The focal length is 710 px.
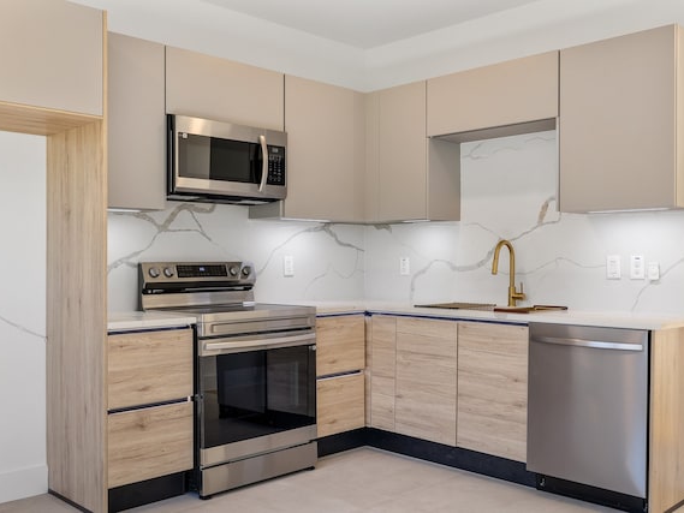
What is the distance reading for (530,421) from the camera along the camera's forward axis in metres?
3.29

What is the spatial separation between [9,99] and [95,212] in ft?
1.85

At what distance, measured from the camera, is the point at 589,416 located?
3092 mm

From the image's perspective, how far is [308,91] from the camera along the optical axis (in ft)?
13.4

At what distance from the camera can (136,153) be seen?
3336 millimetres

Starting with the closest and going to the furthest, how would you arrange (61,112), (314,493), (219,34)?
1. (61,112)
2. (314,493)
3. (219,34)

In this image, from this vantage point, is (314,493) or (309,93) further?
(309,93)

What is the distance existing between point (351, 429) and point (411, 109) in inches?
73.6

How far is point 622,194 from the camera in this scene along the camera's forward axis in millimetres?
3238

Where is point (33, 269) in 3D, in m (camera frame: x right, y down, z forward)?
(-1.45, 0.06, 3.37)

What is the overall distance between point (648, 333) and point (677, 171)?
2.42ft

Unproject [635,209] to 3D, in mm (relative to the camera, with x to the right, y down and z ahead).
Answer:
(1340, -214, 3233)

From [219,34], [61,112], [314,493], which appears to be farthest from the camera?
[219,34]

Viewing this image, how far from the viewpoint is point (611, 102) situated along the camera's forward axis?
10.7 feet

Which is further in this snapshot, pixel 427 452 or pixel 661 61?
pixel 427 452

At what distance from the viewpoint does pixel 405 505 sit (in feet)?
10.5

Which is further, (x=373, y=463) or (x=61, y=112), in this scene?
(x=373, y=463)

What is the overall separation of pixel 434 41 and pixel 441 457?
252 cm

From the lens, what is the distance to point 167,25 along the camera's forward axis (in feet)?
12.6

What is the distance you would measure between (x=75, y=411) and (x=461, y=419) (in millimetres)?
1830

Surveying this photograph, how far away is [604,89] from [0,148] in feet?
9.13

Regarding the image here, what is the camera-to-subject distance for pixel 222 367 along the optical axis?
3.32 metres

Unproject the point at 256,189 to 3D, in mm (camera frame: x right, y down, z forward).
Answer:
(-451, -356, 3773)
